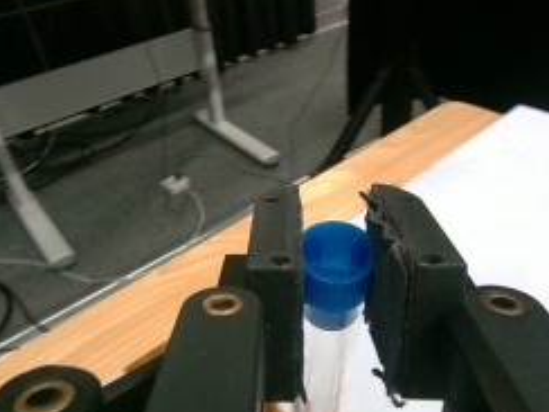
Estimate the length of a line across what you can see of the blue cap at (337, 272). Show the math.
Real span: about 2.0 cm
Opposite edges: (336, 221), (340, 327)
Apparent span = sqrt((340 - 336)^2 + (327 - 221)^2) = 106 px
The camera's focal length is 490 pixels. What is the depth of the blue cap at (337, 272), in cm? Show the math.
Depth = focal length * real span / apparent span = 490 * 2.0 / 106 = 9.2 cm
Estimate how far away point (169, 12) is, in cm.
203.8
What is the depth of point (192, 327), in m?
0.065
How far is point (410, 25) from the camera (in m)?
1.426
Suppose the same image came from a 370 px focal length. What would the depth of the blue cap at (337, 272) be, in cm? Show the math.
Depth = focal length * real span / apparent span = 370 * 2.0 / 106 = 7.0 cm
